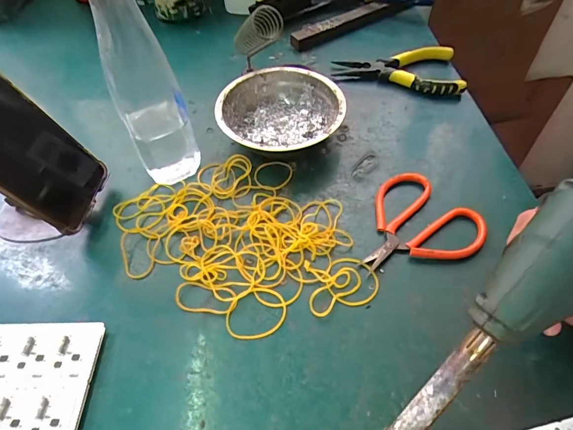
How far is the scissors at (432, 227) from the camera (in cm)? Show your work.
Edge pixels: (376, 221), (486, 222)
Actual size across the view ≈ 9.7 cm
Size in pixels = √((486 − 376)² + (222 − 221)²) = 110 px
Focal length ≈ 370 px
Distance from the camera = focal length × actual size / size in pixels = 370 × 9.7 / 110 = 32.6 cm
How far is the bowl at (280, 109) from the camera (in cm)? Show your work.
Edge pixels: (214, 109), (346, 109)
Actual size across the view ≈ 13.6 cm
Size in pixels = 346 − 214 = 132 px
Distance from the camera = focal length × actual size / size in pixels = 370 × 13.6 / 132 = 38.1 cm
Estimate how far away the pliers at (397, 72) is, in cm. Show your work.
Edge pixels: (335, 79), (463, 80)
Actual size across the view ≈ 15.4 cm
Size in pixels = √((463 − 335)² + (80 − 79)²) = 128 px
Distance from the camera = focal length × actual size / size in pixels = 370 × 15.4 / 128 = 44.5 cm
